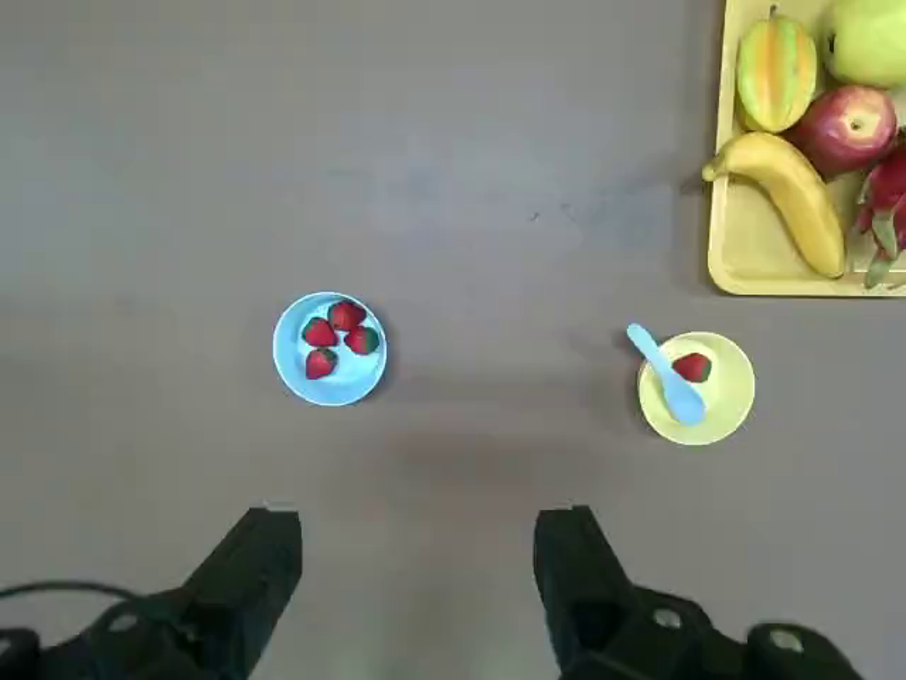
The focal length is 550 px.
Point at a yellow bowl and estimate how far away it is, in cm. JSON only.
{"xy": [728, 390], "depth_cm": 57.9}
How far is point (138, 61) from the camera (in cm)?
57.5
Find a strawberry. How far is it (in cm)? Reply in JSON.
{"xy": [363, 340], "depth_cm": 57.3}
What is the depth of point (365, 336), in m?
0.573
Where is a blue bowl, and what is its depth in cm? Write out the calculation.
Position in the image: (357, 374)
Endpoints: (273, 349), (387, 349)
Apparent size = 387 - 273 = 114 px
True size ≈ 11.8 cm
Distance = focal length × true size / apparent size = 550 × 11.8 / 114 = 56.9 cm
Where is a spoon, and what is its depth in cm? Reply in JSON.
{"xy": [684, 403], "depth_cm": 57.1}
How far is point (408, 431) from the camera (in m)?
0.625
